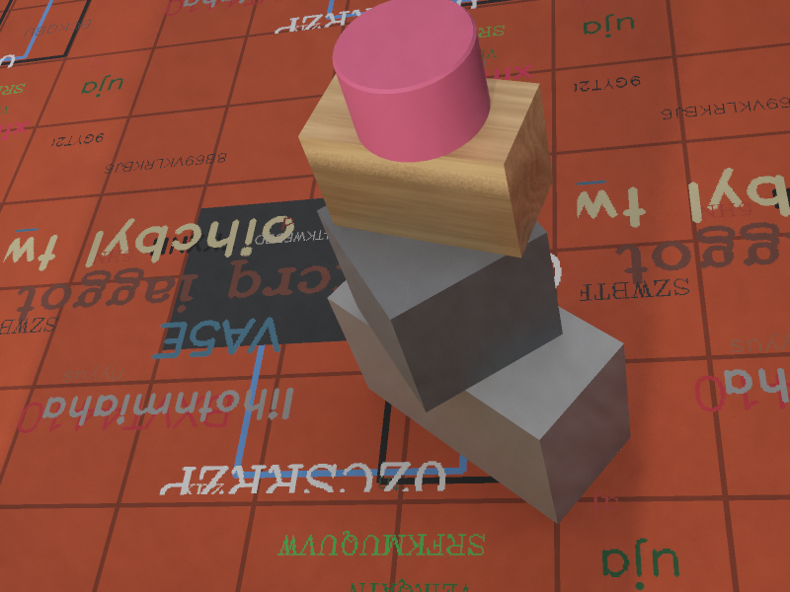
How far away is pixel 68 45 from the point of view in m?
0.522

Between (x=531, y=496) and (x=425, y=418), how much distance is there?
45mm

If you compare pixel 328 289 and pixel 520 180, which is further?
pixel 328 289

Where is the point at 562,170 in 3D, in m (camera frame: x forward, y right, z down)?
(0.392, 0.066, -0.050)

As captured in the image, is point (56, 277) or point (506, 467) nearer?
point (506, 467)

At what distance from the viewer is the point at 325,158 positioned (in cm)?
24.1

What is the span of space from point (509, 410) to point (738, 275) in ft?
0.398

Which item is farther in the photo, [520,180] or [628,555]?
[628,555]

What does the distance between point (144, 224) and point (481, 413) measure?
20.6 cm

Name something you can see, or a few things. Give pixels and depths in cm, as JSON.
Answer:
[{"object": "cylinder", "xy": [413, 78], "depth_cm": 20.8}]

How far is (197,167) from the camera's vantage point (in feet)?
1.448

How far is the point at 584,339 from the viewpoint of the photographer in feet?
0.914

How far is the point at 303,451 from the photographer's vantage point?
1.117 ft

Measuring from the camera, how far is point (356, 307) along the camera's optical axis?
0.996ft

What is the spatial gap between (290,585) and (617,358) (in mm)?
125

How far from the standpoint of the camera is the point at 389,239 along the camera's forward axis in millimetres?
257

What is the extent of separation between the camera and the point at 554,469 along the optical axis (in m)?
0.281

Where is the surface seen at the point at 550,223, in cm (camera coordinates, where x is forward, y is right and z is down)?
(37.7, 5.9, -2.8)
